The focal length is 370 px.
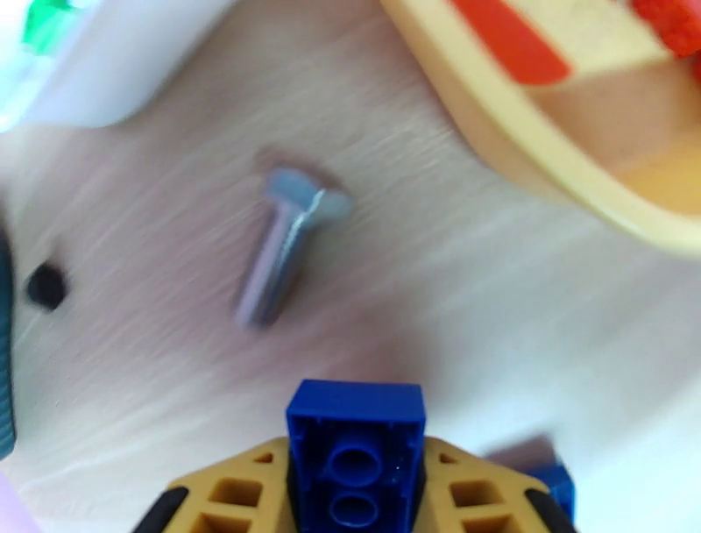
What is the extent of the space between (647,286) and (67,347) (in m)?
0.262

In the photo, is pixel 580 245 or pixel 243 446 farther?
pixel 243 446

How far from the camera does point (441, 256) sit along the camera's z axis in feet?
0.360

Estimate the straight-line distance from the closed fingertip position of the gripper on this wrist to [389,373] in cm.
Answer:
3.2

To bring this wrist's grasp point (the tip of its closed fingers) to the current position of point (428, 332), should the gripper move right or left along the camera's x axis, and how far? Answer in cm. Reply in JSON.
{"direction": "right", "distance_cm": 2.1}

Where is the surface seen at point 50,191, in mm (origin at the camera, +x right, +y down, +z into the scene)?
(-157, -43, 134)

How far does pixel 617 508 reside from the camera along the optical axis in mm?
108

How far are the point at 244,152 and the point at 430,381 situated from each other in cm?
9.7

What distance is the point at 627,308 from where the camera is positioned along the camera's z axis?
0.101 meters

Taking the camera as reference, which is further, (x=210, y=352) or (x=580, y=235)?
(x=210, y=352)

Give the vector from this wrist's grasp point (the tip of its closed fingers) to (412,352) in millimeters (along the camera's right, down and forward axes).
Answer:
(16, -23, 24)

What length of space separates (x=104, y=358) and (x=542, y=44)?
20.1 cm

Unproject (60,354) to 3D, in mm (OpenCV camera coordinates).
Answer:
(-159, 44, 145)

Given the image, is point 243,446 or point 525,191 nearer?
point 525,191

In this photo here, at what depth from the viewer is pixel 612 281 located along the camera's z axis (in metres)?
0.101

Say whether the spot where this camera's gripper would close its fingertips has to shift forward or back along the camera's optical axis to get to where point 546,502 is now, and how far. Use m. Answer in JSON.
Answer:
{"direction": "back", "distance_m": 0.035}

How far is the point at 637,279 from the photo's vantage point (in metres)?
0.099

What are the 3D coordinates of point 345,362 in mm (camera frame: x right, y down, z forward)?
(-2, 29, 118)

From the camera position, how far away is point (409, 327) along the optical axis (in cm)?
11.4

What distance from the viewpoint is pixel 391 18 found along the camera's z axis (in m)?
0.102

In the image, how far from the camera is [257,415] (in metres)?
0.127

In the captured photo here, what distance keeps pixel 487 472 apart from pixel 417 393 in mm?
26

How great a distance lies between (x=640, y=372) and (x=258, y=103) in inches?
6.74

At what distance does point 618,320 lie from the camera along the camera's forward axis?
10.2 centimetres

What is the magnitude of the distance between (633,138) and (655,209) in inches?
3.20
